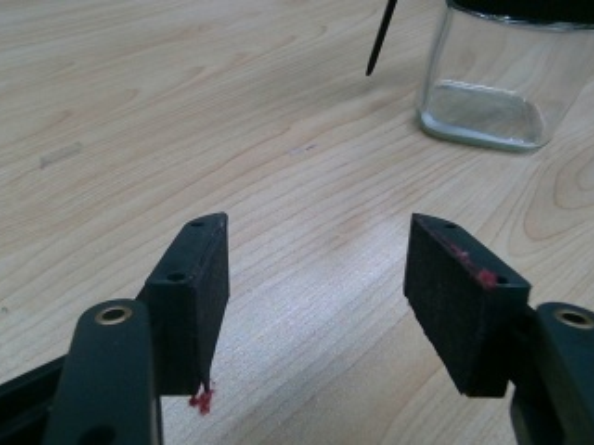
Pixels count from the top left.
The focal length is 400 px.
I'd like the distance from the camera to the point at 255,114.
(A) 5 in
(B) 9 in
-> B
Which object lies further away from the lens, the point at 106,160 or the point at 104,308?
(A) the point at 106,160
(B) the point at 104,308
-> A
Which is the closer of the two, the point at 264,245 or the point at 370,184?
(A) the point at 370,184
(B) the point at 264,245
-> B
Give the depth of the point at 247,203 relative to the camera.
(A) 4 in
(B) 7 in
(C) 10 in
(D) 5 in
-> B
